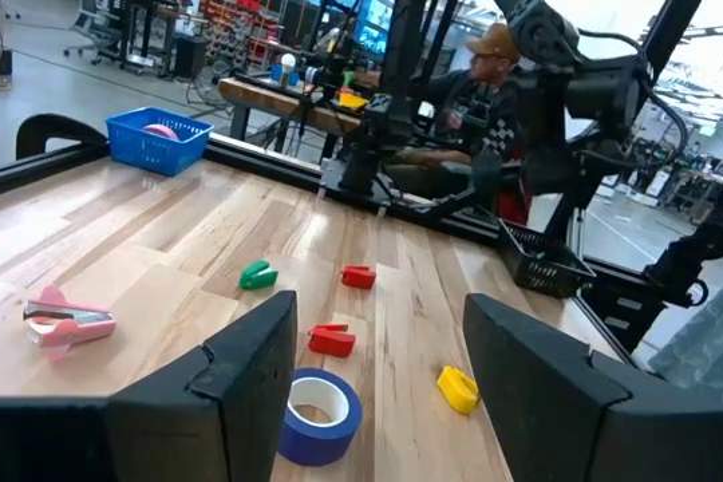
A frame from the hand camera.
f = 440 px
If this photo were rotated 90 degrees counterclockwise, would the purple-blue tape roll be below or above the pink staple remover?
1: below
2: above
2
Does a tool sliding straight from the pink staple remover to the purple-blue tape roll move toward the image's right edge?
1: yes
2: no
1
